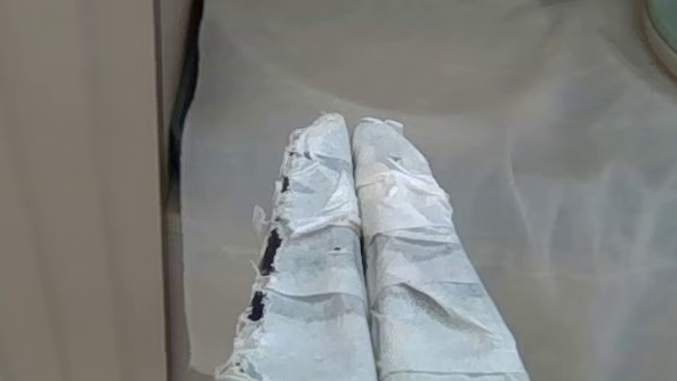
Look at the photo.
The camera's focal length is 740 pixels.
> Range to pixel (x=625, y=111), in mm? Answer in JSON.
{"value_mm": 483}
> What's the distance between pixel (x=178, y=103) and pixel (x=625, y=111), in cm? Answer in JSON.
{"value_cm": 27.9}
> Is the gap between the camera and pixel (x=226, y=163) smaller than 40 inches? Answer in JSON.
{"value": true}
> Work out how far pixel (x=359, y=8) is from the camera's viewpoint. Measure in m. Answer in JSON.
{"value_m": 0.516}
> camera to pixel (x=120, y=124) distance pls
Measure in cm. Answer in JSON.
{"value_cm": 36.8}
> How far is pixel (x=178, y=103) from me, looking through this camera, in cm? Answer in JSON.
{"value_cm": 43.7}
